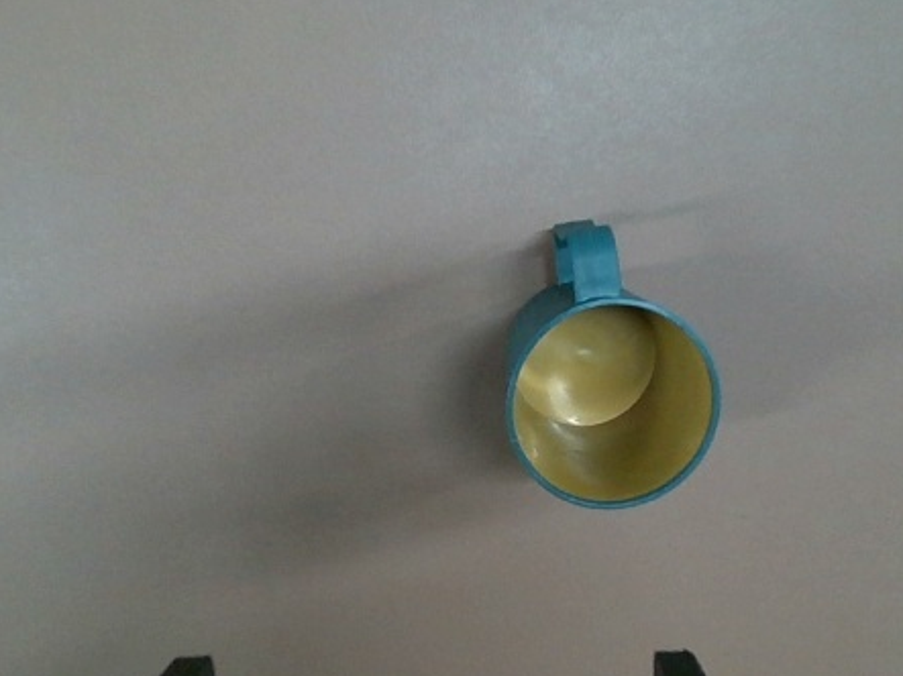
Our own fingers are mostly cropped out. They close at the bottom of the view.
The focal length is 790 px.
In the pointing direction, the distance still to close between the jaws and the cup near (608, 400) is 23.1 cm.
Aiming the end effector at the cup near (608, 400) requires, in the camera image, a move up.
To grasp the cup near (608, 400), the jaws have to slide right.
